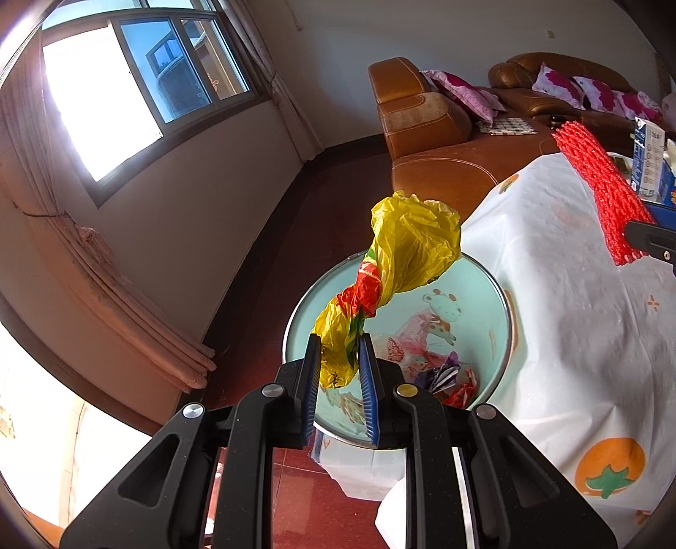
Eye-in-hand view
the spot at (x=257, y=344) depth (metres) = 1.09
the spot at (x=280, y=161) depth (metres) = 1.96
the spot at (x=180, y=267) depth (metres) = 1.01
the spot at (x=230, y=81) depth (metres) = 1.54
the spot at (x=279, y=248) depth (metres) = 1.63
